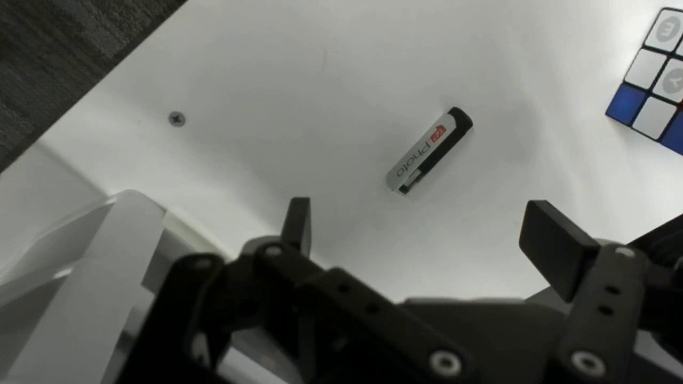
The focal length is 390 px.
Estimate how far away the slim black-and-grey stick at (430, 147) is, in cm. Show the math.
Physical size ≈ 5.7 cm
Edges: (391, 189), (465, 112)
Apparent size = √((465 − 391)² + (189 − 112)²) = 107 px
Depth = focal length × physical size ÷ apparent size = 390 × 5.7 ÷ 107 = 20.8 cm
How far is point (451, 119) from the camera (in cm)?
21.0
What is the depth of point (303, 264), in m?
0.11
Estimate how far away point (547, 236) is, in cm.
14.1
